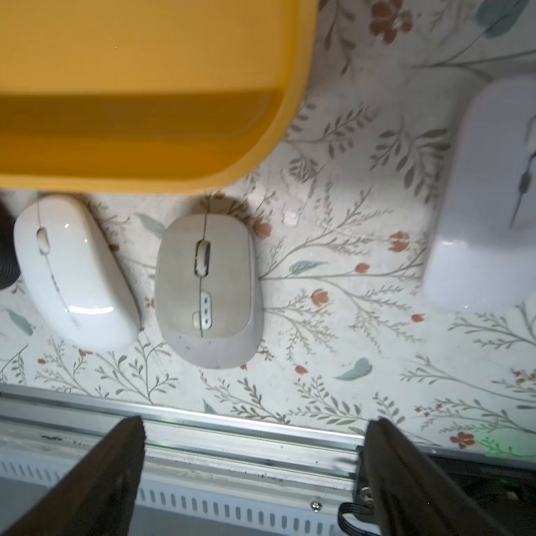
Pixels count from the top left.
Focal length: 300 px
Prompt: Camera view: the white mouse left or right of the gripper?
Response: Right

Prompt: If the gripper moves 10 centimeters in the direction it points, is it still short of the white mouse, or not?
Response: No

Prompt: As viewed from the wrist camera, by how much is the white mouse above or below the gripper's line? Round it.
Response: 5 centimeters up

